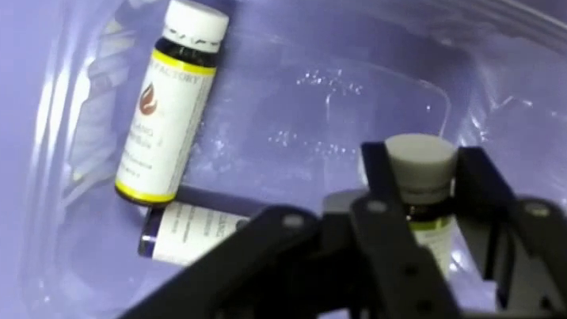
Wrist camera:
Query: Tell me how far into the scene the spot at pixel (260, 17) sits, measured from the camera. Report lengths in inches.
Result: around 8.9 inches
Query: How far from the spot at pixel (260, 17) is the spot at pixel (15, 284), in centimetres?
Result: around 15.6 centimetres
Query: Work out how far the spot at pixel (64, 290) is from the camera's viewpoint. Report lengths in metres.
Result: around 0.265 metres
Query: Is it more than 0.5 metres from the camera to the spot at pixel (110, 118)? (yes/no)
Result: no
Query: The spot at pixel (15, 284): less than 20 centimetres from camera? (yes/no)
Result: no
